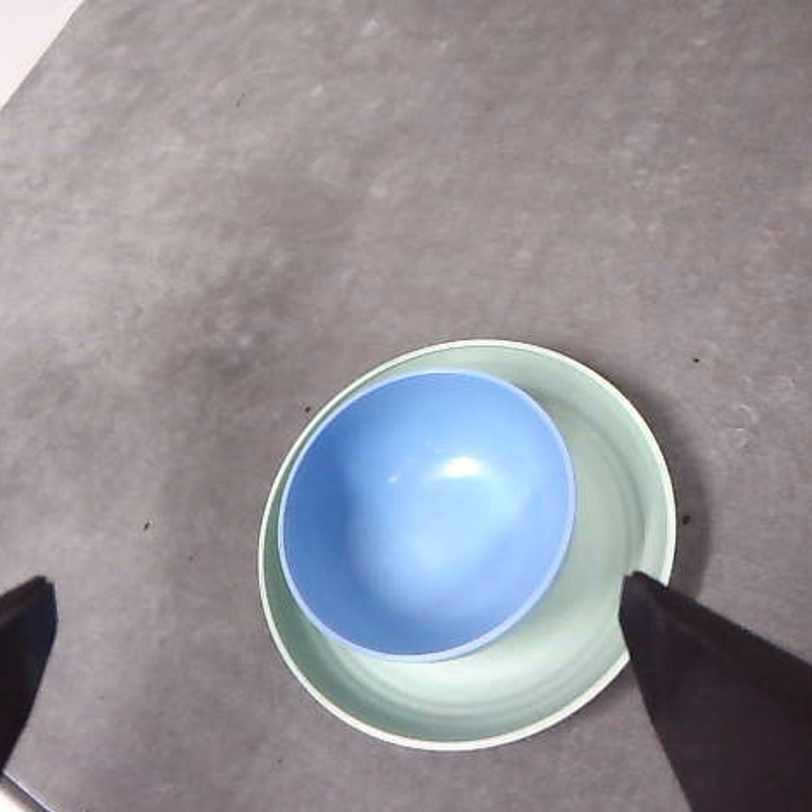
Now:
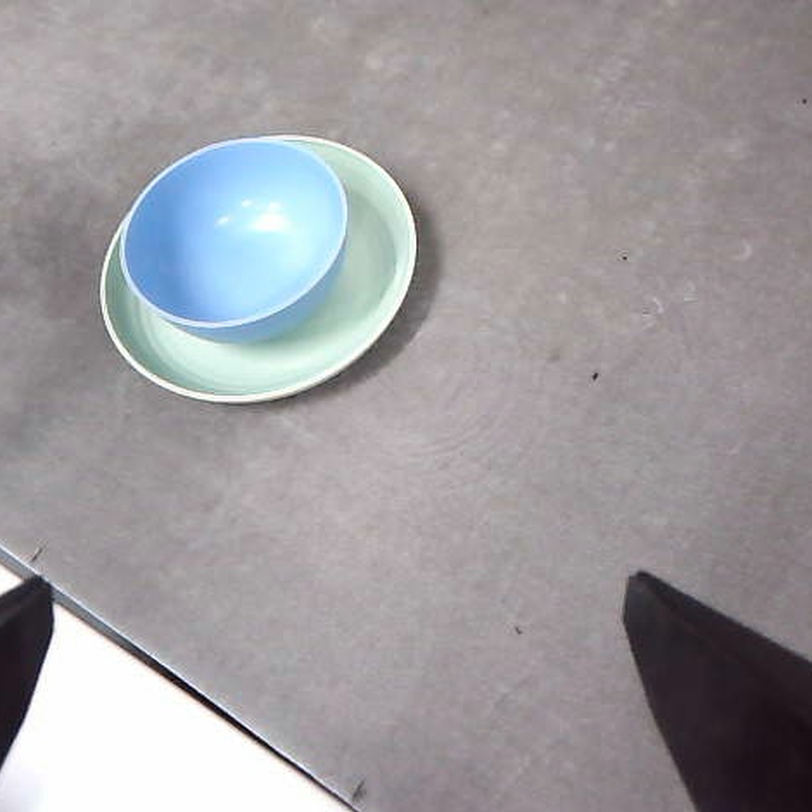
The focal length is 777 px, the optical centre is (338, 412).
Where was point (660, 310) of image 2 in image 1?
[754, 419]
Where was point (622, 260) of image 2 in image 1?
[694, 362]
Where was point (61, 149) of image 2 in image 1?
[88, 349]
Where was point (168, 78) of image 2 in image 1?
[181, 254]
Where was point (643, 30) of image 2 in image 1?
[671, 82]
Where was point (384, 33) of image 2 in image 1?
[385, 157]
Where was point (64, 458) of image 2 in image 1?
[104, 697]
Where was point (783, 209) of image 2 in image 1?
out of view
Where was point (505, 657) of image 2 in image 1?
out of view
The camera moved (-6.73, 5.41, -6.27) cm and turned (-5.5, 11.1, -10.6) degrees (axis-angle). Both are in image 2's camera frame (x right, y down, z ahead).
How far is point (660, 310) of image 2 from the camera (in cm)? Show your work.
Match in image 1: (754, 419)
Lens distortion: small
Corrected for the turn = (754, 419) rotated by (5.5, -11.1, 10.6) degrees = (576, 404)
Parallax in y = 404 - 310 = 94 px
Pixels from centre = 404 - 412 = -8 px
Depth = (focal length * move down - pixels from centre * move ahead) / parallax = (777 * 5.41 - (-8) * (-6.27)) / 94 = (4203.57 - 50.16) / 94 = 4153.41 / 94 = 44.2 cm
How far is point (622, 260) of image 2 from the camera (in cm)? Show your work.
Match in image 1: (694, 362)
Lens distortion: small
Corrected for the turn = (694, 362) rotated by (5.5, -11.1, 10.6) degrees = (537, 342)
Parallax in x = 537 - 622 = -85 px
Pixels from centre = 537 - 338 = 199 px
Depth = (focal length * move right - pixels from centre * move ahead) / parallax = (777 * (-6.73) - 199 * (-6.27)) / (-85) = (-5229.21 - (-1247.73)) / (-85) = -3981.48 / (-85) = 46.8 cm
